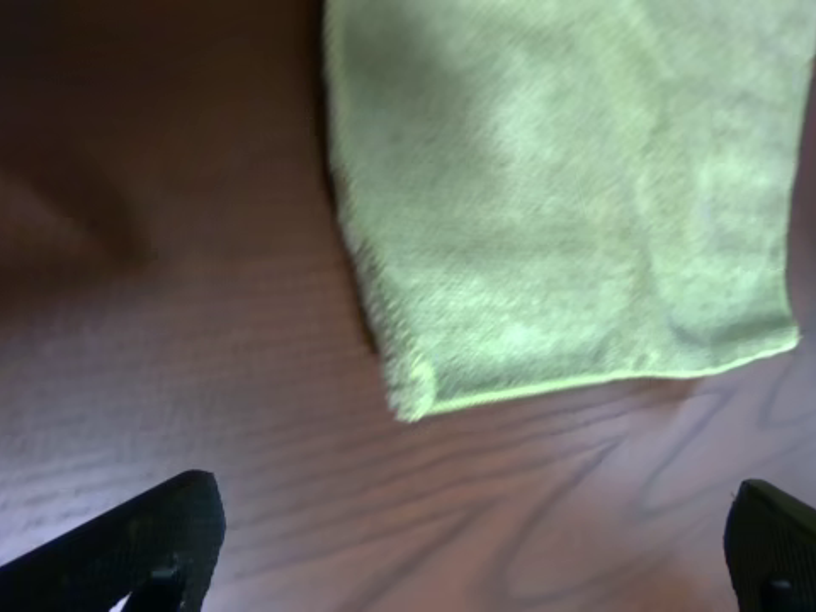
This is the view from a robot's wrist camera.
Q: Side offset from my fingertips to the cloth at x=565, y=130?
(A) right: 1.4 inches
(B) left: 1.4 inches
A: A
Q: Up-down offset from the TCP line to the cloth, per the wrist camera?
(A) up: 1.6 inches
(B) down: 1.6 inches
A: A
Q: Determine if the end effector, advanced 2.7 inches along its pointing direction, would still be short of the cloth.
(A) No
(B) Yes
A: B
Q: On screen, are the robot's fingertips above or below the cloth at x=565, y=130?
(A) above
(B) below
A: B
